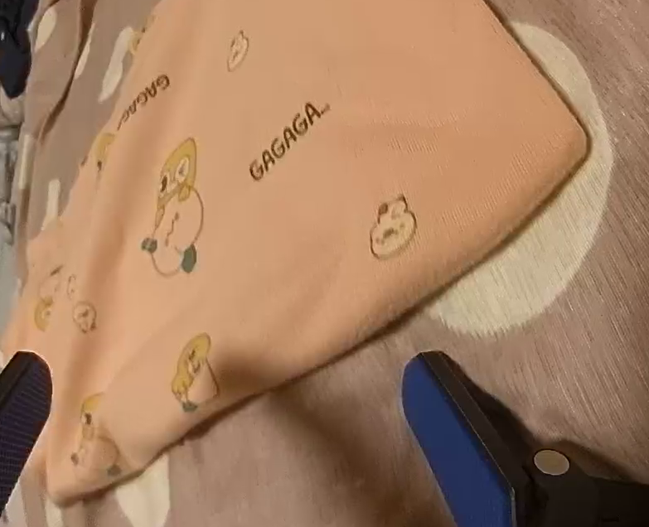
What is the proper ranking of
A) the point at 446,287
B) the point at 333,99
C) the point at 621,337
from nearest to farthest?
1. the point at 621,337
2. the point at 446,287
3. the point at 333,99

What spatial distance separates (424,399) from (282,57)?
0.107 meters

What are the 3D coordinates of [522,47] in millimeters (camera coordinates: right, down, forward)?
(43, -43, 94)

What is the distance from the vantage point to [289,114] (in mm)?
142

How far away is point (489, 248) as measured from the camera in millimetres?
97

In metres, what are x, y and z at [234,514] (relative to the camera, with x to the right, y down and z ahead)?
(-0.026, 0.083, 0.152)

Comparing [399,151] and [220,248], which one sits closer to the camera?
[399,151]

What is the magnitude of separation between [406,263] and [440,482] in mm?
47

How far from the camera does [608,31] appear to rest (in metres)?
0.079

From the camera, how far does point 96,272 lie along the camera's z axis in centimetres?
20.7

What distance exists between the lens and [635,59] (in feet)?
0.246

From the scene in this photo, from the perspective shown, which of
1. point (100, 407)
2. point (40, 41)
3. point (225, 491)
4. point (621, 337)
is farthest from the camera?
point (40, 41)

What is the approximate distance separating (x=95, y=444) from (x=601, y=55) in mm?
224

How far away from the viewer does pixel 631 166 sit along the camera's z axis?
0.251 feet

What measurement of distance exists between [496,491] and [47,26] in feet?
2.258

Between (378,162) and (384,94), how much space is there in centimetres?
1.7

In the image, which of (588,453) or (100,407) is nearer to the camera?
(588,453)

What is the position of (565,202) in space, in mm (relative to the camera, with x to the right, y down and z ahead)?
(45, -10, 86)

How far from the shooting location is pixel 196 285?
16.3cm

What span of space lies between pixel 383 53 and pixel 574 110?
0.053 metres

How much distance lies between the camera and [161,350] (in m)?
0.170

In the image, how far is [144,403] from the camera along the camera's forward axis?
0.175 meters

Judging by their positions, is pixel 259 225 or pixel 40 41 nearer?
pixel 259 225
